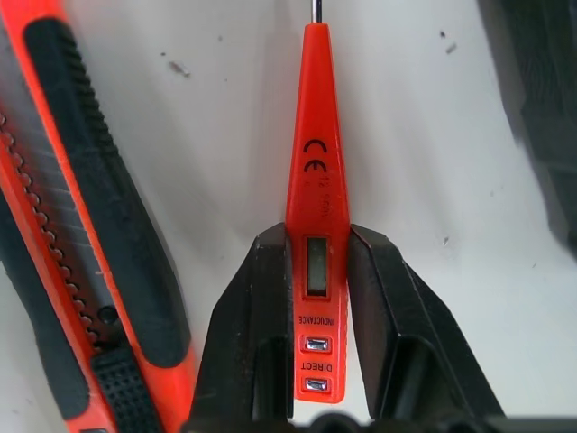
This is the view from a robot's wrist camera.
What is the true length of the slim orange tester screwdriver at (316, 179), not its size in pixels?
10.3 centimetres
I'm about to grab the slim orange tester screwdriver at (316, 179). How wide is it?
1.6 centimetres
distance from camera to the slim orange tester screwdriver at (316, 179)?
8.9 centimetres
